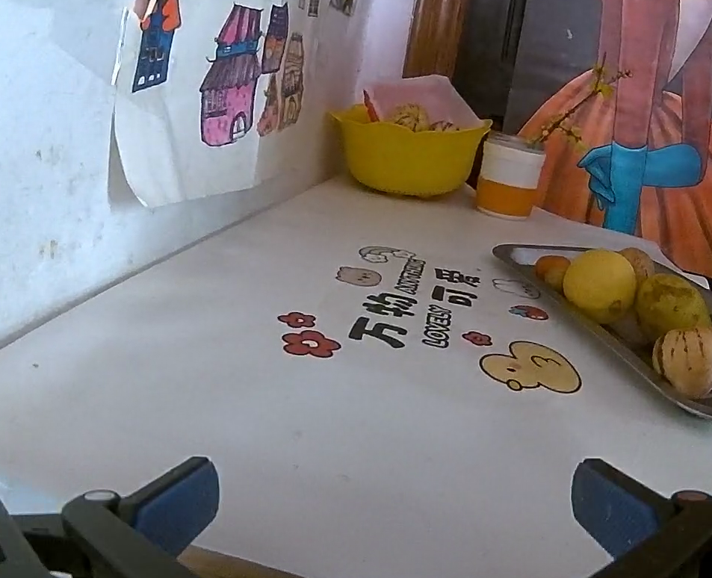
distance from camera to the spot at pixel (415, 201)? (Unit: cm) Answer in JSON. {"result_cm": 70.6}
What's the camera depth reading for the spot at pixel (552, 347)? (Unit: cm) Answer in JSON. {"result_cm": 33.5}
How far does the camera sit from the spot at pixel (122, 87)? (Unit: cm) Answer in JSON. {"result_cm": 29.0}
